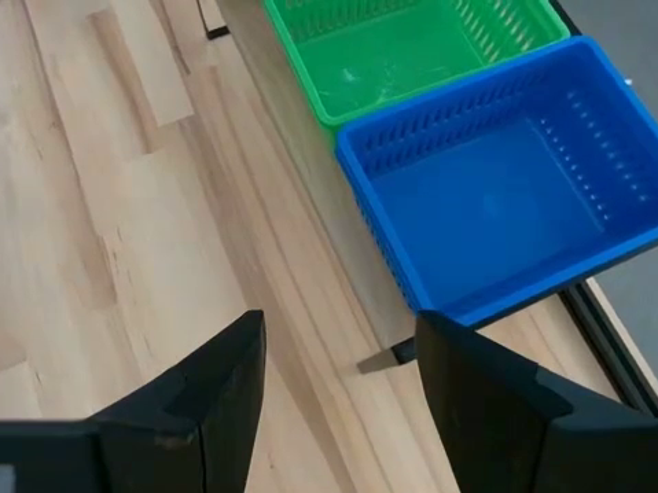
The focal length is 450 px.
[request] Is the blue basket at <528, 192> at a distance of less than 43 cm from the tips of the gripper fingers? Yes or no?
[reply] Yes.
